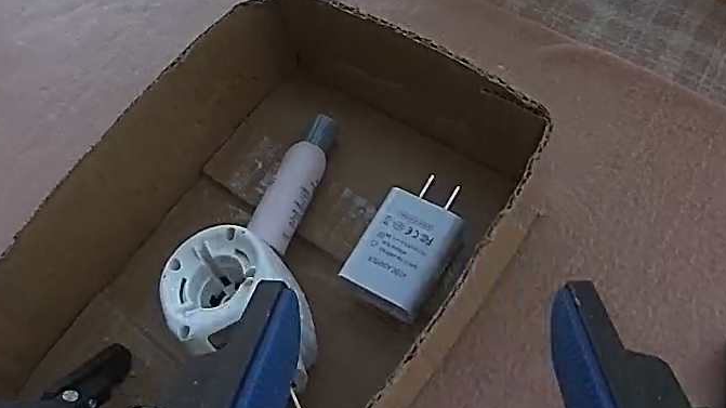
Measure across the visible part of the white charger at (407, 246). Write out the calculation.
Actual size ≈ 5.0 cm
Edges: (373, 303), (435, 202)
Size in the image = √((435 - 373)² + (303 - 202)²) = 119 px
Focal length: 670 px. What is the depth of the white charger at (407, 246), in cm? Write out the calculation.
Depth = focal length × actual size / size in the image = 670 × 5.0 / 119 = 28.2 cm
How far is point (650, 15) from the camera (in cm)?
37.8
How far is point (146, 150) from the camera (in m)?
0.31
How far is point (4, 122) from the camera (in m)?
0.39
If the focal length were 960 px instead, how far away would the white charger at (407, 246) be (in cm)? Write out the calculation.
Depth = focal length × actual size / size in the image = 960 × 5.0 / 119 = 40.3 cm
